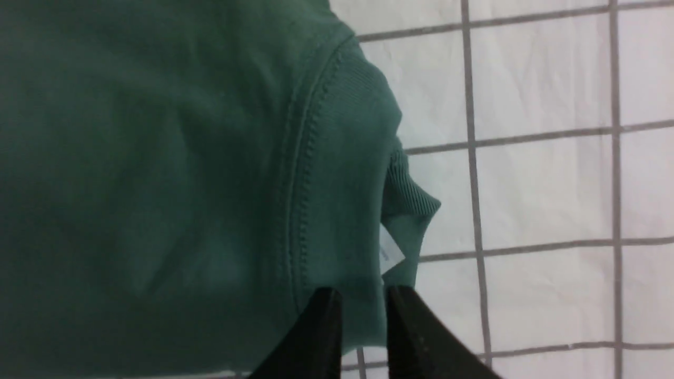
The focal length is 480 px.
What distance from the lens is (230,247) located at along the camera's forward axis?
145 mm

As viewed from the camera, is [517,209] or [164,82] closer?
[164,82]

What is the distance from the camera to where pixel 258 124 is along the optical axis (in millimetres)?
139

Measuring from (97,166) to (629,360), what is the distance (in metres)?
0.199

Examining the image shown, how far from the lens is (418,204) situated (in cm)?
17.0

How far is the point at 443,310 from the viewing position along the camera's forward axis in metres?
0.178

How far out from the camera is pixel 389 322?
104 millimetres

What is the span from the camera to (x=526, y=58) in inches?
6.42

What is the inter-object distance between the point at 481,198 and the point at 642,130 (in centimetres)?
6.0

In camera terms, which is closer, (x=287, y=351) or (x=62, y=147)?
(x=287, y=351)

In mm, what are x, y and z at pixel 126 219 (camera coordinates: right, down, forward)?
(-68, 7, 148)

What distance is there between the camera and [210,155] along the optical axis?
0.146 meters

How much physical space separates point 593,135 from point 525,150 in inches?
0.94

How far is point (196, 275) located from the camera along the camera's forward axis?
147mm

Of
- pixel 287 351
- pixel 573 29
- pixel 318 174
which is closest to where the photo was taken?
pixel 287 351

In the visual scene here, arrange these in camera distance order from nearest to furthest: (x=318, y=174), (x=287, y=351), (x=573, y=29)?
(x=287, y=351)
(x=318, y=174)
(x=573, y=29)

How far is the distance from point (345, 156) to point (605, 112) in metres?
0.096

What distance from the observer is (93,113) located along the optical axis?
0.149 metres

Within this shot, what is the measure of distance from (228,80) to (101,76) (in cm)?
4.1

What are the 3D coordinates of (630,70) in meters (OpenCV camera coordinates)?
(0.097, -0.044, 0.164)

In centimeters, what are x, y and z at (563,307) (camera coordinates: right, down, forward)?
(8.0, 4.0, 17.7)

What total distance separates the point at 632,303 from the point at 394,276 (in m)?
0.088

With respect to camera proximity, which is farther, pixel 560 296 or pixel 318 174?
pixel 560 296
